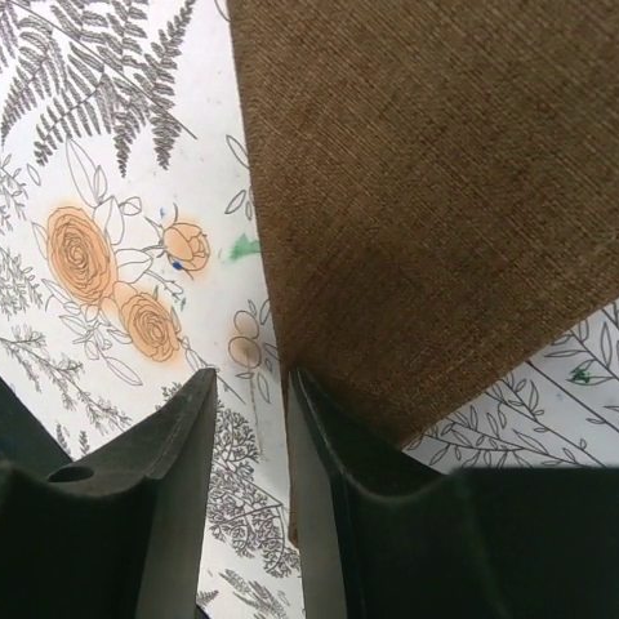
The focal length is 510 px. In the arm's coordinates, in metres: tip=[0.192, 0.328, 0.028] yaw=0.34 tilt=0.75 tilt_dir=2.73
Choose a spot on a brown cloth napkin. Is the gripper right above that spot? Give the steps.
Brown cloth napkin: pixel (459, 155)
Where the gripper would land: (274, 363)
Error right in the image ≈ 0.048 m
Error up in the image ≈ 0.065 m
Image right, in the arm's axes = (cos(yaw), sin(yaw)) = (cos(0.34), sin(0.34)) = (0.943, 0.333)
Image up, in the arm's axes = (-sin(yaw), cos(yaw)) = (-0.333, 0.943)
Move = error right × image right + error up × image up = 0.048 × (0.943, 0.333) + 0.065 × (-0.333, 0.943) = (0.024, 0.077) m
New position = tip + move = (0.192, 0.328) + (0.024, 0.077) = (0.216, 0.405) m
Length of the move = √(0.024² + 0.077²) = 0.081 m
Lined up (within 0.02 m)? 0.081 ≥ 0.02, so no
